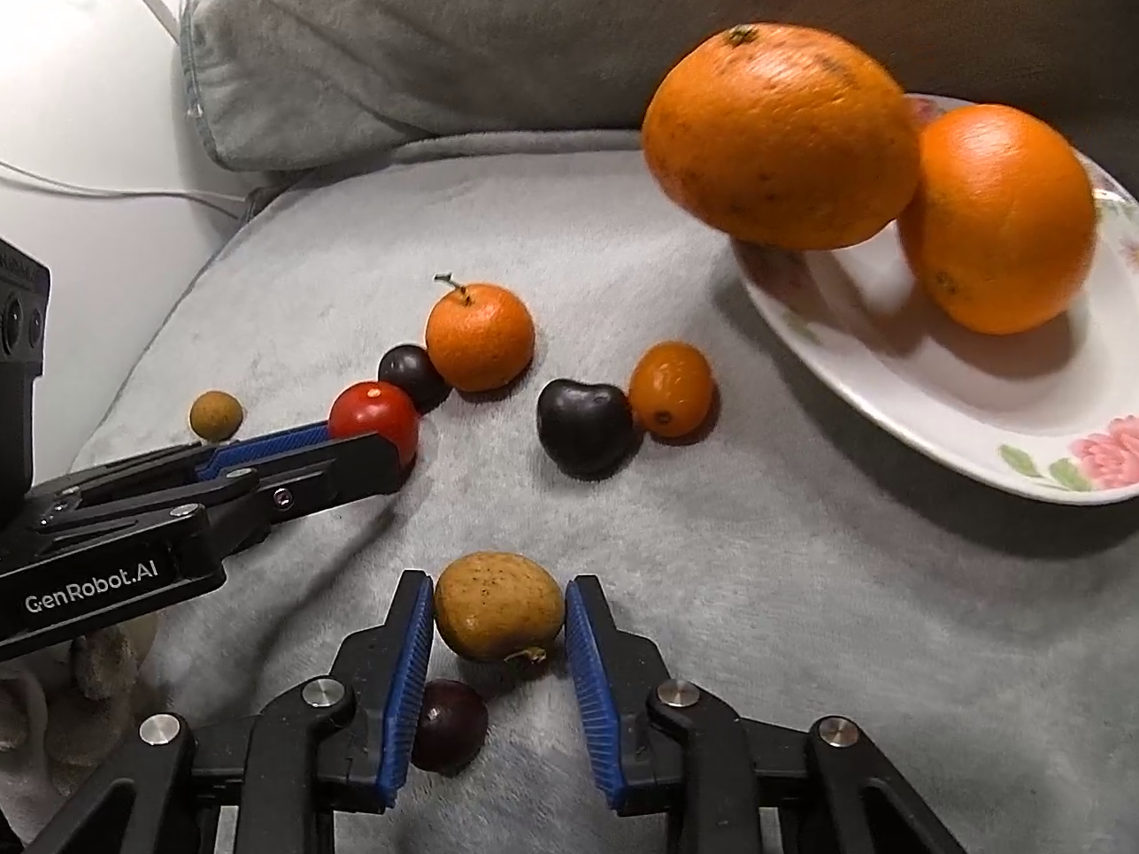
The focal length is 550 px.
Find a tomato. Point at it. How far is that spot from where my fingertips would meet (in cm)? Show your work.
Where the fingertips would meet: at (497, 602), depth ≈ 12.9 cm
Tomato: at (373, 406), depth ≈ 16.9 cm
Ahead = object depth − fingertip depth = 16.9 − 12.9 = 4.0 cm
Right of the fingertips ≈ -3.9 cm
Down from the fingertips ≈ -5.1 cm
Straight-line distance = √(ahead² + right² + down²) = √(4.0² + (-3.9)² + (-5.1)²) = 7.6 cm
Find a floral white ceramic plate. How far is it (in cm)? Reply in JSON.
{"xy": [895, 354], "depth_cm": 12.2}
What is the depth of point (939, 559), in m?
0.097
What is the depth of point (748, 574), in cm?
11.9
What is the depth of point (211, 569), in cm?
10.6
